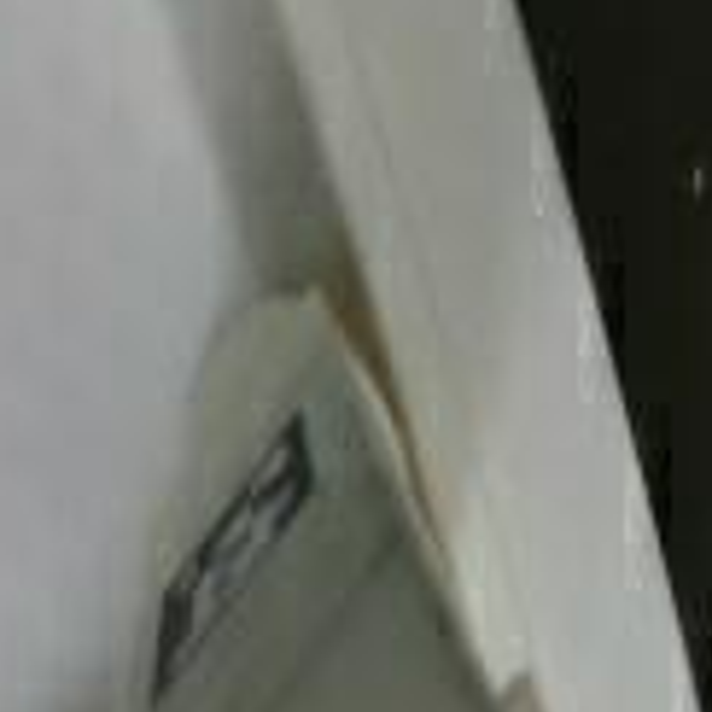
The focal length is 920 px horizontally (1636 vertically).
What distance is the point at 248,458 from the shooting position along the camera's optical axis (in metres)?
0.10

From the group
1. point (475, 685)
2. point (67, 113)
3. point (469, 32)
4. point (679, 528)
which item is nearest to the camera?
point (475, 685)

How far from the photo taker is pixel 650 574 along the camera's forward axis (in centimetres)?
13.7

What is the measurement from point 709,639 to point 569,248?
6.8cm

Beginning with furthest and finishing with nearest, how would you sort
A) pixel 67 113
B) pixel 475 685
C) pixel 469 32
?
pixel 67 113 → pixel 469 32 → pixel 475 685

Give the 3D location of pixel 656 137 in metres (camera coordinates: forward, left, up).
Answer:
(0.162, -0.051, 0.021)

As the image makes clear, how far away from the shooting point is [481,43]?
0.409ft

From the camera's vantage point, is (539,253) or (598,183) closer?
(539,253)

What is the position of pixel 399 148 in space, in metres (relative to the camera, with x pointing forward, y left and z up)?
(0.126, -0.006, 0.016)

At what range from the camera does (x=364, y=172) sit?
12.6 cm

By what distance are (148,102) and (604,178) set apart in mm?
77

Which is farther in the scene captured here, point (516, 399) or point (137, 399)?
point (137, 399)

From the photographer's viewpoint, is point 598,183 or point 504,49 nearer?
point 504,49

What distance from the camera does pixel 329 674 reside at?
7.0 centimetres

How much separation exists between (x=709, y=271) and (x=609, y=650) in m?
0.05

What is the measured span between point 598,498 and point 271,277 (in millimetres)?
56

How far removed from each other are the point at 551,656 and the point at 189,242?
6.8 cm

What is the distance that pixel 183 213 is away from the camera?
150mm

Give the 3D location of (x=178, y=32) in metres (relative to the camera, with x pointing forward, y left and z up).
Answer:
(0.147, 0.029, 0.029)

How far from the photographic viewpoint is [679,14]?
0.16m

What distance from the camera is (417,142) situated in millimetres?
126

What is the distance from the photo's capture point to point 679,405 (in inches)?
6.61
